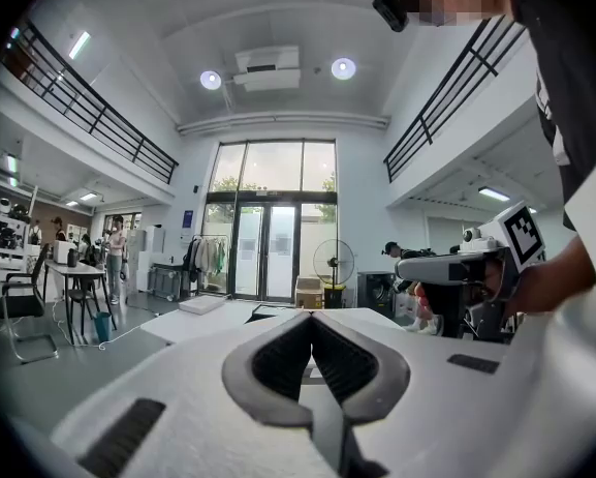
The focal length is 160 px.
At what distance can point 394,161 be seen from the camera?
327.6 cm

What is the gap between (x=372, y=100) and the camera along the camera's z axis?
10.447 ft

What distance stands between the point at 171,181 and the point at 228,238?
2.628m

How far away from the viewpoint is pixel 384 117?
10.933 ft

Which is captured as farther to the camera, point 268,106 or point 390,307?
point 268,106

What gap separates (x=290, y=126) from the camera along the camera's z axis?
393.8 centimetres

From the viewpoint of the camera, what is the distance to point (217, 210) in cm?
402.0

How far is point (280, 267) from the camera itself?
377.0cm

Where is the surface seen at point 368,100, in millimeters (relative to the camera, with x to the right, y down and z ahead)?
(1909, -3888, 3236)

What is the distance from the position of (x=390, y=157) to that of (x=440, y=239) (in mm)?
2650

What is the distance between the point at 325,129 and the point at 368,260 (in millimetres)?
3804

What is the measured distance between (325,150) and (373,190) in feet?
5.986

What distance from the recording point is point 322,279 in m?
3.466

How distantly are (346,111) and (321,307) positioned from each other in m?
5.053

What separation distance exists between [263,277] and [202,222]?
223.9 centimetres

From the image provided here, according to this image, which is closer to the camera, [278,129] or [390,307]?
[390,307]

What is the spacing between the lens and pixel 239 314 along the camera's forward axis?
844mm

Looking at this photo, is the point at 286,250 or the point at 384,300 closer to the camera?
the point at 384,300

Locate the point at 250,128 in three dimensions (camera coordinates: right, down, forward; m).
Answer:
(-1.452, -3.244, 3.978)

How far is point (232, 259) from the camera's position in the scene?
3834 mm

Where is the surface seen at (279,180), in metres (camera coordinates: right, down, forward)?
(-0.511, -1.567, 4.036)
